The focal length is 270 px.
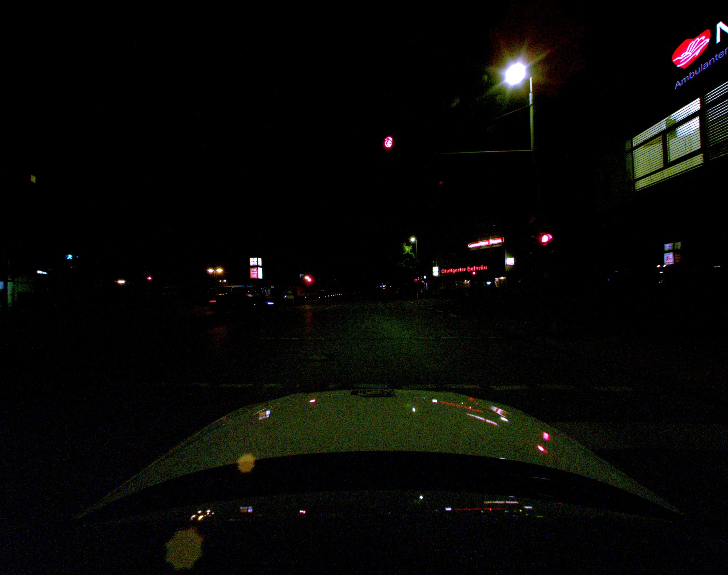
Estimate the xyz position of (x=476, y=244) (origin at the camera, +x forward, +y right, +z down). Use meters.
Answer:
(35.57, 14.04, -5.39)

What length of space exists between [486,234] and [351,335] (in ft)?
104

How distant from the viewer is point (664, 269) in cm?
1345

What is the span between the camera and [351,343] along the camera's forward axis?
7653mm

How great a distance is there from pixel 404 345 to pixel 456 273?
109ft

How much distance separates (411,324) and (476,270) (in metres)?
21.8

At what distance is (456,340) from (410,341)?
134 cm

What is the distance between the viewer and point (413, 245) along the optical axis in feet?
132

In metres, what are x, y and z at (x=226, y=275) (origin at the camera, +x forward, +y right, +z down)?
(29.97, -15.73, -1.19)

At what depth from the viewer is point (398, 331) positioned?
942cm

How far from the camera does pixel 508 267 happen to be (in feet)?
108

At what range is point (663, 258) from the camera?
531 inches

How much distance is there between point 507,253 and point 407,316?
24.1m

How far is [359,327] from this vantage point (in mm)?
10573

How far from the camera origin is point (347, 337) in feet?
27.7

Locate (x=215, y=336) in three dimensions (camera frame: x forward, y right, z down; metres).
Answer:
(9.19, -5.18, 1.69)

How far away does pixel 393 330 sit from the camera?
32.1 feet
